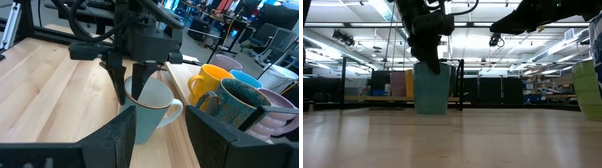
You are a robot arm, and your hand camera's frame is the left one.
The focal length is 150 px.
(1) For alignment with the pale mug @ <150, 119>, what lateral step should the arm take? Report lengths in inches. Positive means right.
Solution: -0.3
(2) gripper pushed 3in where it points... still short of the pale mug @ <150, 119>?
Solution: yes
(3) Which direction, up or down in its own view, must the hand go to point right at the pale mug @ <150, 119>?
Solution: down
